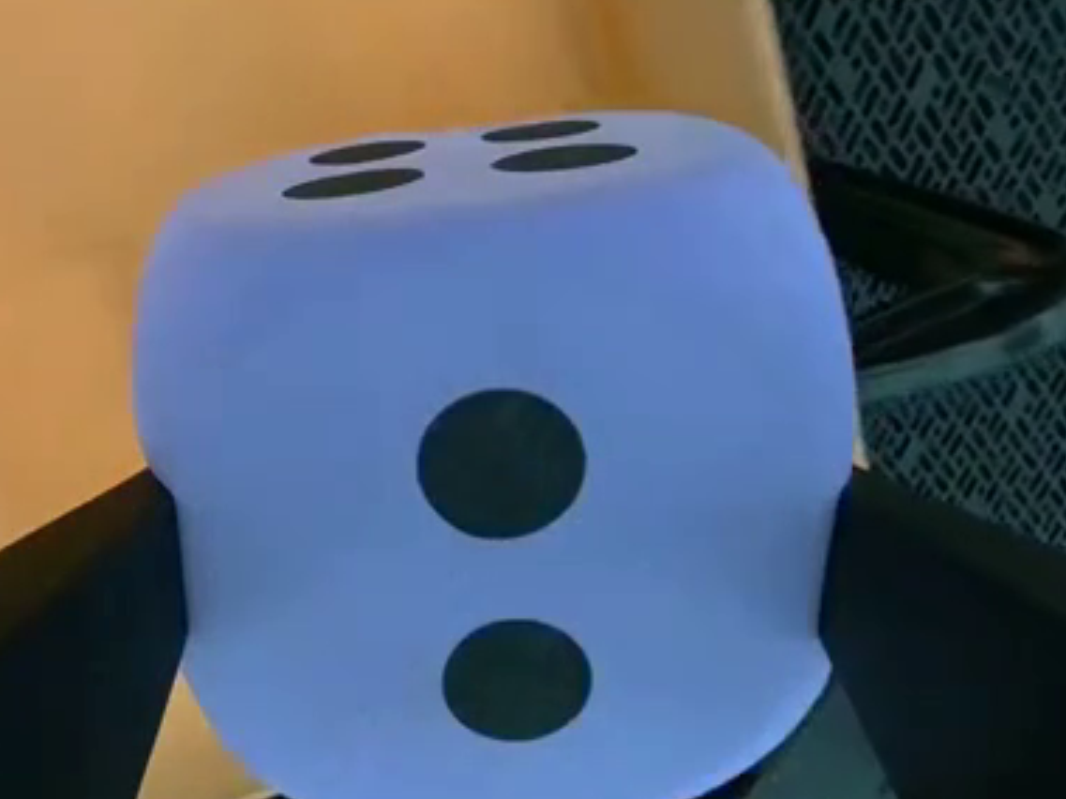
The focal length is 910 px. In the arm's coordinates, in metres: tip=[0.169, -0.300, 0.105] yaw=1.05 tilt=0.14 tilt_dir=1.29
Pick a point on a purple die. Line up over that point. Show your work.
Purple die: at (485, 448)
Where the gripper would land: (494, 496)
Offset right in the image ≈ -0.004 m
Offset up in the image ≈ 0.014 m
Image right, in the arm's axes = (cos(yaw), sin(yaw)) = (cos(1.05), sin(1.05)) = (0.498, 0.867)
Image up, in the arm's axes = (-sin(yaw), cos(yaw)) = (-0.867, 0.498)
Move = offset right × image right + offset up × image up = -0.004 × (0.498, 0.867) + 0.014 × (-0.867, 0.498) = (-0.014, 0.004) m
Target = tip + move = (0.169, -0.300) + (-0.014, 0.004) = (0.155, -0.296) m
Length of the move = √((-0.014)² + 0.004²) = 0.015 m
Already lined up (within 0.02 m)? 0.015 < 0.02, so yes
